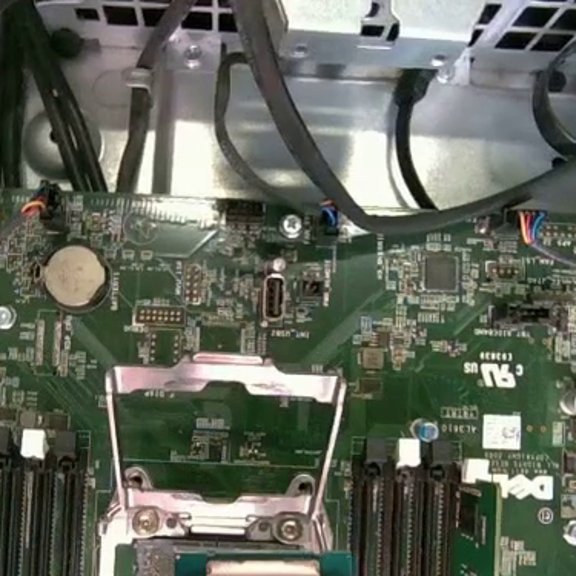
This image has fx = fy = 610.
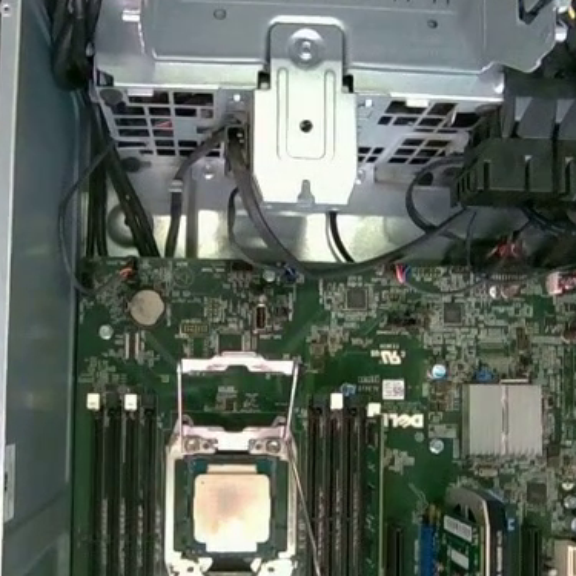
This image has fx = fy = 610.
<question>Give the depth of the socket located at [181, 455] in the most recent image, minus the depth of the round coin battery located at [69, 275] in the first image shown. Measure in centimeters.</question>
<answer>15.3</answer>
